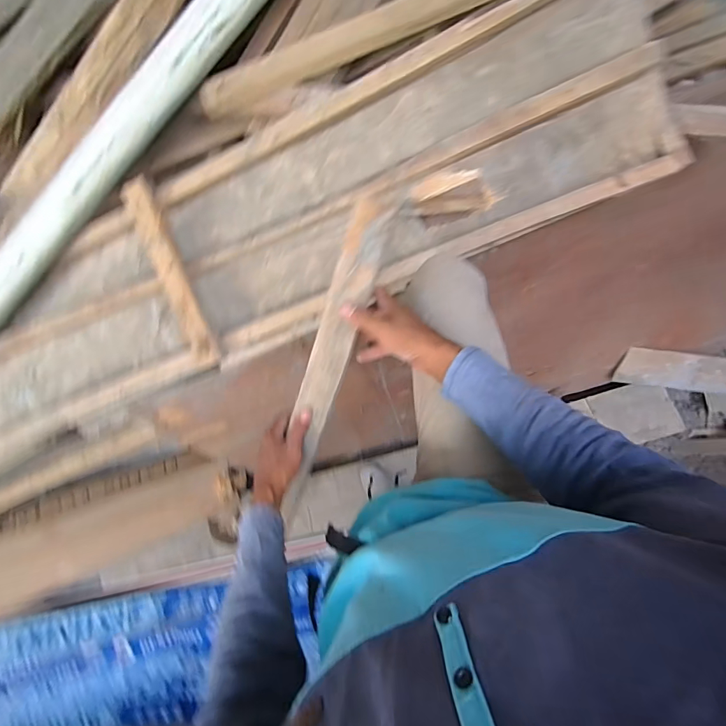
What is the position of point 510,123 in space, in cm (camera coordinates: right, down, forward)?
(27.6, -45.3, 78.1)

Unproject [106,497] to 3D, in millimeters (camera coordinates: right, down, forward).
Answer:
(-883, 462, 1334)

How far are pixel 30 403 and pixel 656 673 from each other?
135.9 centimetres

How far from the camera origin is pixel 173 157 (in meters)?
1.026

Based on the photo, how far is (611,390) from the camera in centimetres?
152.1

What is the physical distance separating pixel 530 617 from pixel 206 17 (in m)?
1.038

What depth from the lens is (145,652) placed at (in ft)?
5.485

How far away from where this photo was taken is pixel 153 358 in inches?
38.27

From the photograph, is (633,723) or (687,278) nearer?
(633,723)

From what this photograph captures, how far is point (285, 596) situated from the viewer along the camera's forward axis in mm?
499

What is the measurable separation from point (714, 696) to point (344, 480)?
1.505 meters

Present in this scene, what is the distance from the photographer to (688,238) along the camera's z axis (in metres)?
1.216

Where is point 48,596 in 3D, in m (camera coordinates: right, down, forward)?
(-1.263, 0.933, 1.539)

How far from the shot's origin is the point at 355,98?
83.2 centimetres

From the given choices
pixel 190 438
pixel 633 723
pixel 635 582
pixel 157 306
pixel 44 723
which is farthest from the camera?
pixel 44 723

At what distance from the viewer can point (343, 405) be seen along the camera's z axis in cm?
131.4

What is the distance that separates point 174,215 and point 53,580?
1442 mm

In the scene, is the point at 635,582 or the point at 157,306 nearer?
the point at 635,582

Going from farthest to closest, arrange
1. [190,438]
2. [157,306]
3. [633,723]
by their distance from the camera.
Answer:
1. [190,438]
2. [157,306]
3. [633,723]

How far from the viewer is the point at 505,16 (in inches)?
30.30

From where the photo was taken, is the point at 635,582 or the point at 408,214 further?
the point at 408,214

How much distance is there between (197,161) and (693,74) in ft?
4.495

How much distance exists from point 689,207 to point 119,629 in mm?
2421
